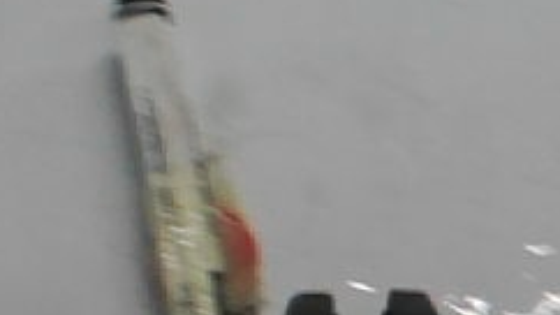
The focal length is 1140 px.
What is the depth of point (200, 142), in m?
0.33
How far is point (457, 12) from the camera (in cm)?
35.5
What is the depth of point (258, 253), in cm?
31.9
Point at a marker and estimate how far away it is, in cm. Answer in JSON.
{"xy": [204, 248], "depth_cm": 32.3}
